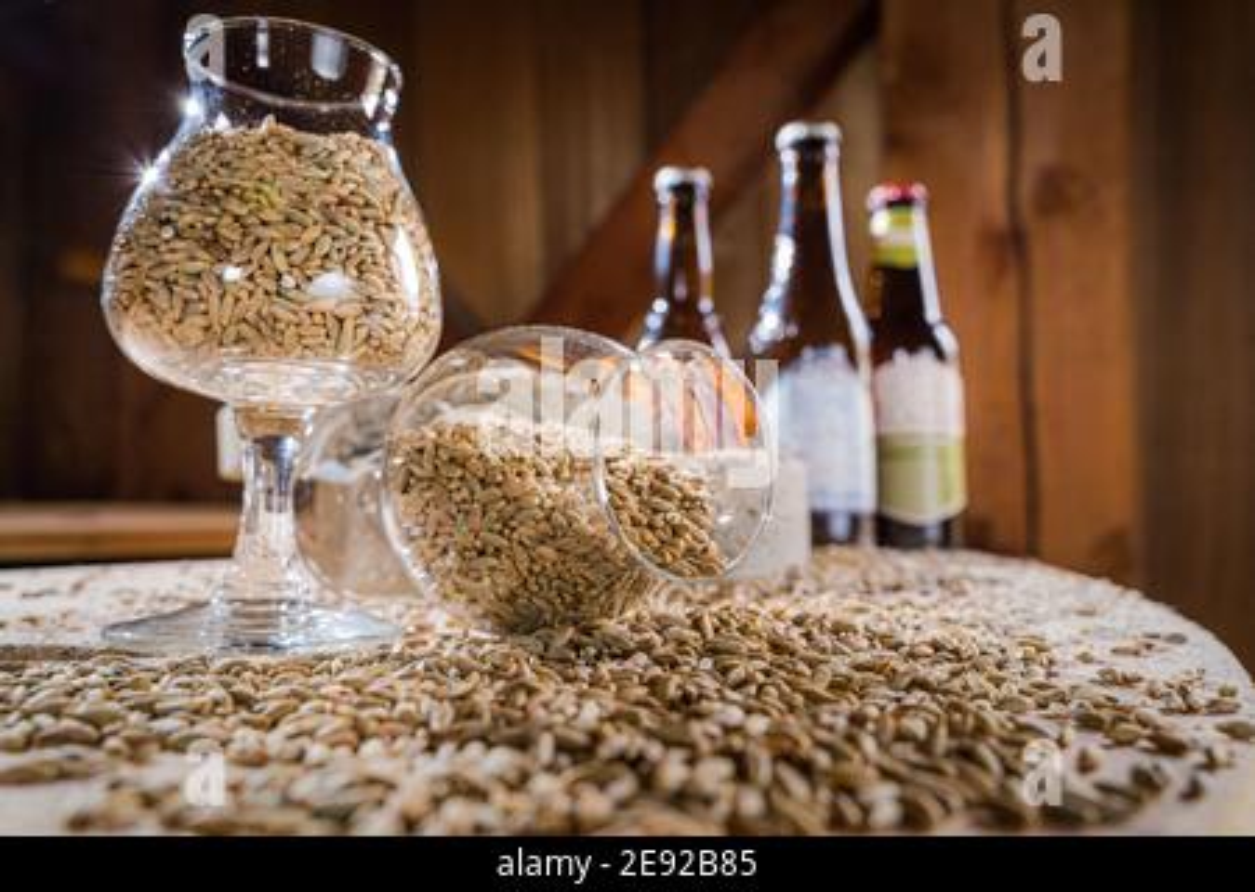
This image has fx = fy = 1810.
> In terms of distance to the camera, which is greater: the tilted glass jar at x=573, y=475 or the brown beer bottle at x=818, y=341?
brown beer bottle
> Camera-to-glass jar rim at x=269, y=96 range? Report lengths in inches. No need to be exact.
22
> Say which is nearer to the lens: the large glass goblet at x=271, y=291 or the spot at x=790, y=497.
large glass goblet at x=271, y=291
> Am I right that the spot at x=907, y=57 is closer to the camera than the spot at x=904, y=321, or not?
no
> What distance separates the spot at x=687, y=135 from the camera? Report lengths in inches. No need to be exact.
43
